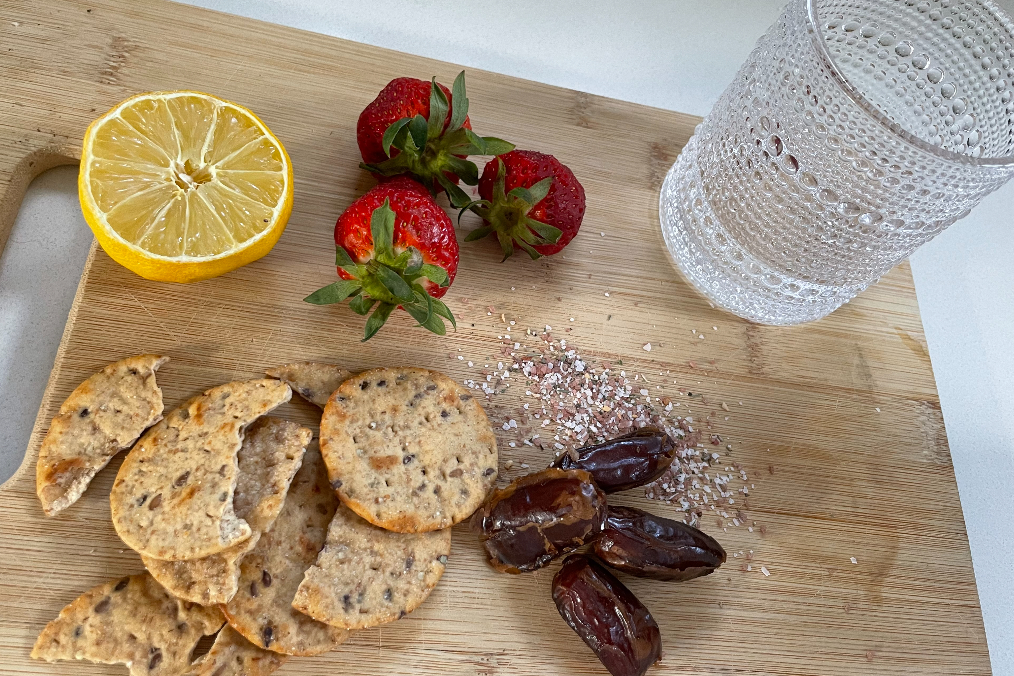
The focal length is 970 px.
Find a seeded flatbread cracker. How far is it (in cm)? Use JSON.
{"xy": [287, 569], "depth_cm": 27.3}
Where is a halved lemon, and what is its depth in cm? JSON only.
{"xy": [183, 185], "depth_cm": 28.7}
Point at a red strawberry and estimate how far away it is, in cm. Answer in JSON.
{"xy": [395, 257], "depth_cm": 27.6}
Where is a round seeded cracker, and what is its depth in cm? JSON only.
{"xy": [408, 449], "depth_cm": 28.7}
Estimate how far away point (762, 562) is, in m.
0.309
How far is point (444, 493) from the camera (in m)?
0.284
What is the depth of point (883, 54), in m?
0.320
